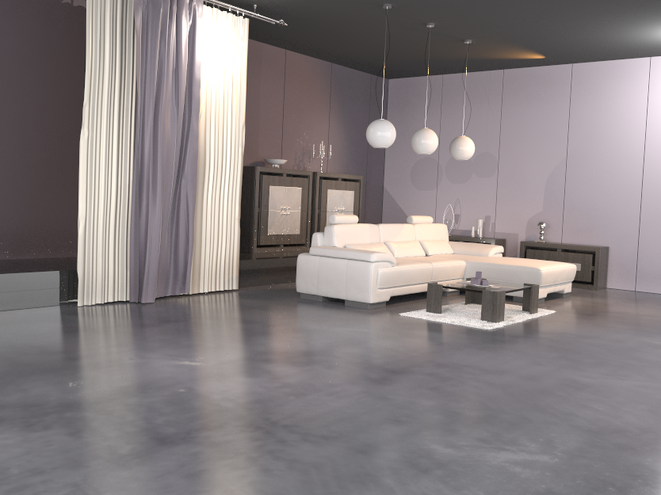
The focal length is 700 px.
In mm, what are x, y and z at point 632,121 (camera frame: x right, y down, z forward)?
(3897, -1629, 9039)

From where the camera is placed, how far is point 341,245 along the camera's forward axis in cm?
716

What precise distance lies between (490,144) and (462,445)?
7.87 meters

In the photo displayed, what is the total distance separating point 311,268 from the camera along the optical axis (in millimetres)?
6935

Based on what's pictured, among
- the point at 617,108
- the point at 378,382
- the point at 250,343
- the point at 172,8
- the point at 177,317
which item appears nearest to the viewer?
the point at 378,382

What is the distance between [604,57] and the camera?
9.02 meters

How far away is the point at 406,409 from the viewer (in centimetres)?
345

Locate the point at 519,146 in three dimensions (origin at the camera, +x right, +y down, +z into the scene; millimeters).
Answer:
(2701, -1451, 10002)

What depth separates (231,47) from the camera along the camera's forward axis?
710 centimetres

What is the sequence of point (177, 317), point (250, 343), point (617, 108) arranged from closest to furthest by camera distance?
point (250, 343)
point (177, 317)
point (617, 108)

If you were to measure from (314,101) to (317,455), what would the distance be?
7.73 m

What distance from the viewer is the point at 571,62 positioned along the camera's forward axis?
940 cm

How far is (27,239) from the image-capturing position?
22.3ft

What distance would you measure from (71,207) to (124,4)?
2176mm

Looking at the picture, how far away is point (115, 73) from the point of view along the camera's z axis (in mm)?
6086

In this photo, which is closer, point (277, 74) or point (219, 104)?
point (219, 104)

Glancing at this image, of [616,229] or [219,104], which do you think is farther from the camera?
[616,229]

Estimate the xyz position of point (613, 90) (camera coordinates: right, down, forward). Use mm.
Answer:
(3719, -2060, 9171)

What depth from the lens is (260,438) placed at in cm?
295

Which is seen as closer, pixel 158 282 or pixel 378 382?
pixel 378 382

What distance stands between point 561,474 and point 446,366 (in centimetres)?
172

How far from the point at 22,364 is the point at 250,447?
1819 mm

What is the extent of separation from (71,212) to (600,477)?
5.89 metres
